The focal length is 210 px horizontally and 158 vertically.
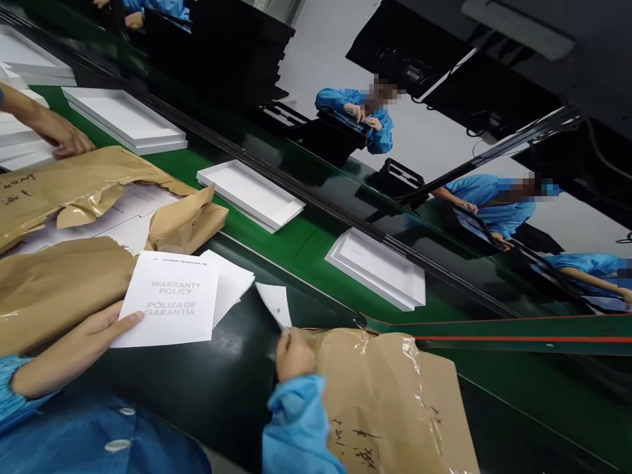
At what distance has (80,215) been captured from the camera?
228 millimetres

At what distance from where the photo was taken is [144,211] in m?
0.340

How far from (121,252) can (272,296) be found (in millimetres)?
316

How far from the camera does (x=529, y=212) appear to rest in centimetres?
175.0

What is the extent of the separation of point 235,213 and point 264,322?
407 mm

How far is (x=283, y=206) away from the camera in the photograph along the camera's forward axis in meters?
0.618

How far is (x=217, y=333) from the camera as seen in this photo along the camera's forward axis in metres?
0.384

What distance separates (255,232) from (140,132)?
51.0 cm

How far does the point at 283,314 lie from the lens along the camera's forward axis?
1.549ft

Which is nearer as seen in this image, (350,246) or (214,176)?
(214,176)

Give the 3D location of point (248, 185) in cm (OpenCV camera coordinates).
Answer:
(-21.1, -21.9, 60.9)

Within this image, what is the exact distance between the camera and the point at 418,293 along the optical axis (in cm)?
72.3

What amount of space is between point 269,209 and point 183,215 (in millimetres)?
306

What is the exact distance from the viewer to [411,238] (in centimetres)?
194.9

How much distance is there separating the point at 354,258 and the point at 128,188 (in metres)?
0.634

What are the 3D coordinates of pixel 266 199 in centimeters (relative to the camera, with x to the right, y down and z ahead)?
(-15.1, -15.3, 60.4)

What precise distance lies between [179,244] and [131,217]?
0.159 m

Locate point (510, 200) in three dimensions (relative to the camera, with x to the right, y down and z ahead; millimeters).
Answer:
(1195, -322, 1672)

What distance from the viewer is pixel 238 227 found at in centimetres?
59.3
